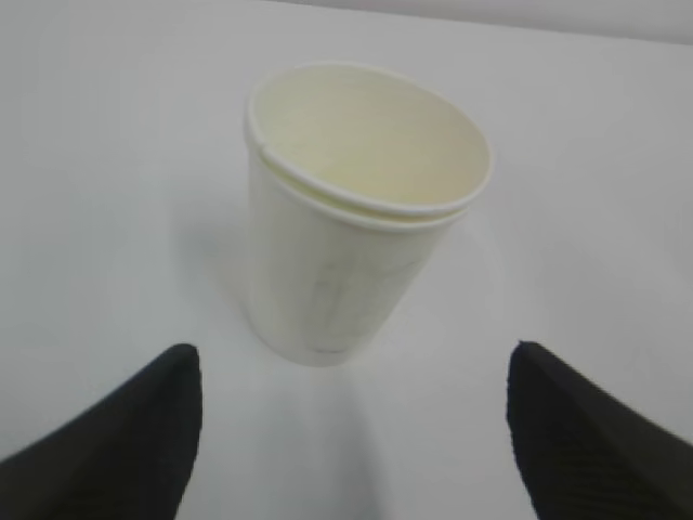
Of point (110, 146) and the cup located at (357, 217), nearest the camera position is the cup located at (357, 217).
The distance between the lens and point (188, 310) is 18.9 centimetres.
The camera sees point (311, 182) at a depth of 12.9 centimetres.
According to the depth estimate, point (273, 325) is 17.7 centimetres from the camera.
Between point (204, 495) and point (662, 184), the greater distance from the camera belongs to point (662, 184).
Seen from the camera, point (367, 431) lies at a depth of 17.2 centimetres.
